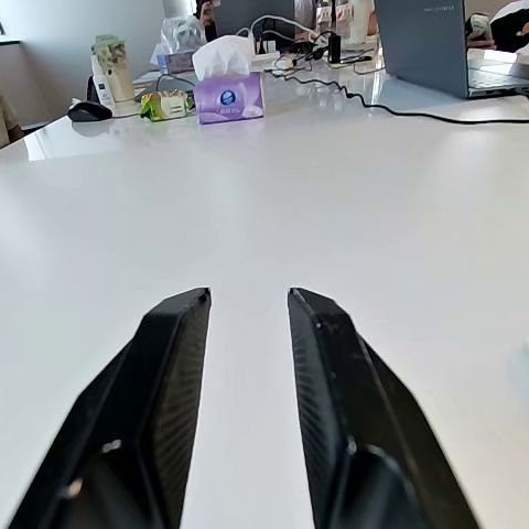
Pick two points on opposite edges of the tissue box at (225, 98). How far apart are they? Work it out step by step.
Real size ~ 12.1 cm
Edges: (195, 102), (262, 94)
Size in pixels = sqrt((262 - 195)**2 + (102 - 94)**2) = 67 px
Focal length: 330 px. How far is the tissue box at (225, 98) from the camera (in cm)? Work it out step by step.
Distance from the camera = focal length * real size / size in pixels = 330 * 12.1 / 67 = 59.6 cm
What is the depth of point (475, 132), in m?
0.40
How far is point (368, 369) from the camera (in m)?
0.06
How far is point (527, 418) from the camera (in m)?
0.14
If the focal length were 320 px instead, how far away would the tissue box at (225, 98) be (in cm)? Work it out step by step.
Distance from the camera = focal length * real size / size in pixels = 320 * 12.1 / 67 = 57.8 cm
